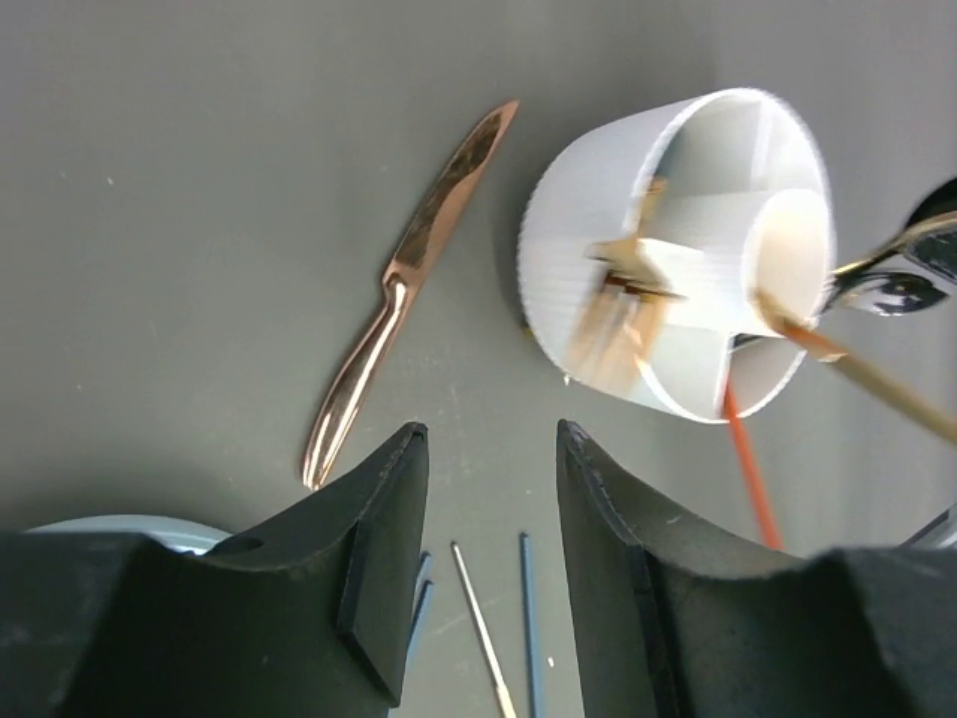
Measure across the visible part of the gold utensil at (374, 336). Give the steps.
True span ≈ 20.3 cm
Edges: (302, 477), (492, 110)
Span in pixels = sqrt((492 - 302)^2 + (477 - 110)^2) = 413 px
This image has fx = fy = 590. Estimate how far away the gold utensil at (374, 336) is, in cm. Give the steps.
Distance = focal length * true span / span in pixels = 590 * 20.3 / 413 = 29.0 cm
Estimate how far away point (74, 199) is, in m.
0.216
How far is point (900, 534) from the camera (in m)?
0.601
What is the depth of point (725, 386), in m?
0.284
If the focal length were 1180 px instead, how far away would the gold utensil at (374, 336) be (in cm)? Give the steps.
Distance = focal length * true span / span in pixels = 1180 * 20.3 / 413 = 58.0 cm
